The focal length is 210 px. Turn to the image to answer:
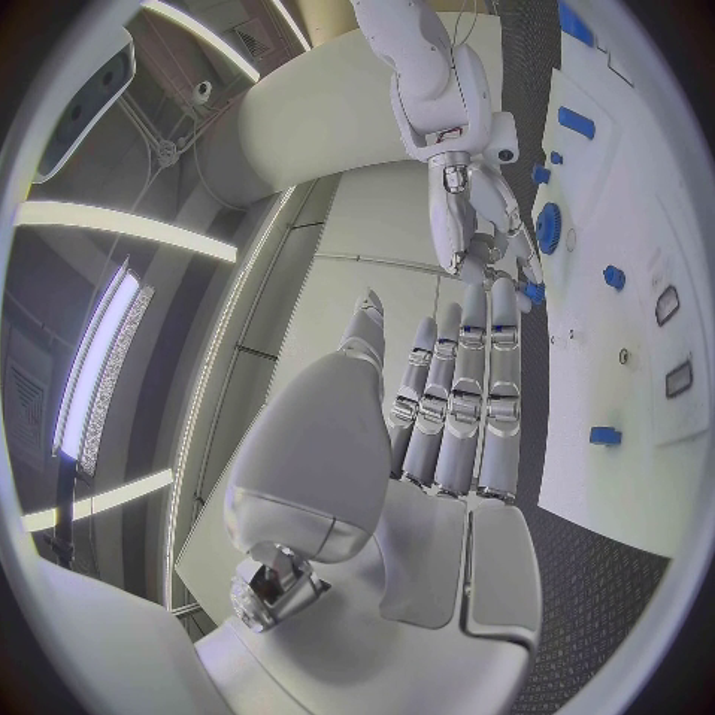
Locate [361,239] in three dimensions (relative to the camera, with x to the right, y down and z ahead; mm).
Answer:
(28, -635, 1278)

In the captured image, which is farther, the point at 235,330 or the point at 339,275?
the point at 235,330

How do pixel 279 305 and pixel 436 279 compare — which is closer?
pixel 436 279

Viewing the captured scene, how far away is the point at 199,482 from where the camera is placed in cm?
149.3

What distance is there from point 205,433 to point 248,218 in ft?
5.818

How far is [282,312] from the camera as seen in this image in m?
1.817

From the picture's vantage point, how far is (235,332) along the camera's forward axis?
70.82 inches

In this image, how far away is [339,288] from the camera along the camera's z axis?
48.12 inches

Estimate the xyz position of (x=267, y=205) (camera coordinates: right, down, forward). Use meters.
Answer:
(-0.912, -1.239, 1.736)

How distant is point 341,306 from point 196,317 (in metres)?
1.450

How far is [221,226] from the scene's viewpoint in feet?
5.394

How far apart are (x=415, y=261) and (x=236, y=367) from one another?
177.3 centimetres

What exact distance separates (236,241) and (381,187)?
142.5cm

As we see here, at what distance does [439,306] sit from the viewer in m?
1.018

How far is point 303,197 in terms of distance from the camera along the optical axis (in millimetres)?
2196

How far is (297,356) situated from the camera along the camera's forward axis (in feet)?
3.873

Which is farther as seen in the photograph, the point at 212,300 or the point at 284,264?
the point at 284,264

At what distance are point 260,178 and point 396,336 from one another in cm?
159.1

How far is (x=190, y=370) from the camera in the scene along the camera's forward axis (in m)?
1.377

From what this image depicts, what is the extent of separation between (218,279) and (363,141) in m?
1.538

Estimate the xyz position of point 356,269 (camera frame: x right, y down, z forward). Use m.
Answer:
(-0.011, -0.443, 1.228)
